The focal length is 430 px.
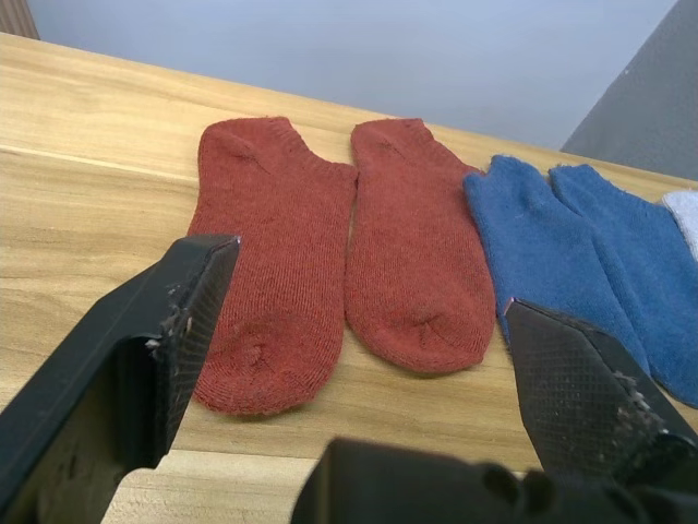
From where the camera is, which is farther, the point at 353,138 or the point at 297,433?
the point at 353,138

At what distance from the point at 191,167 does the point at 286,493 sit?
6.98 inches

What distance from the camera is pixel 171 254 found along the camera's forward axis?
77mm

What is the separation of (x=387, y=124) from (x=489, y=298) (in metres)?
0.152

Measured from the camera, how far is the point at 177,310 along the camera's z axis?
0.210 ft

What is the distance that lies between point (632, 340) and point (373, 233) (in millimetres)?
135

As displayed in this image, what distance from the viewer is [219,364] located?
0.592ft

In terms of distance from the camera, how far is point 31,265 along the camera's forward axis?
18.5cm

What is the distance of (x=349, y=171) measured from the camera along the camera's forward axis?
26.9 centimetres

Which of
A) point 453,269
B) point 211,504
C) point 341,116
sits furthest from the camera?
point 341,116

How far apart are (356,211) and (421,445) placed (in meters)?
0.134

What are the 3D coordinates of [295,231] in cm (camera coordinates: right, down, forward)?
(-3.0, -1.8, 23.3)

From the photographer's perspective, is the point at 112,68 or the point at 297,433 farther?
the point at 112,68

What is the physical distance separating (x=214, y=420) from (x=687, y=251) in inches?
11.01

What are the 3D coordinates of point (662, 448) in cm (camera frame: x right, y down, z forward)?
(4.5, 2.6, 6.0)

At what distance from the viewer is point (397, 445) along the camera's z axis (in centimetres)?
17.2

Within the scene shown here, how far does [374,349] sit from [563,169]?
182 mm

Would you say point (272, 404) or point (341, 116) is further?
point (341, 116)

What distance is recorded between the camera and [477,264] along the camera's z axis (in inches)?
8.66

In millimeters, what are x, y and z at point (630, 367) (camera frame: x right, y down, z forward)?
(47, 17, 69)

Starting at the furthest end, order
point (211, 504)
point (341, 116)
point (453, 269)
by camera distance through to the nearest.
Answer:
point (341, 116), point (453, 269), point (211, 504)

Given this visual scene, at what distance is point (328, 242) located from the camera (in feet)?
0.764

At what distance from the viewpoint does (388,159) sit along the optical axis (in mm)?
276
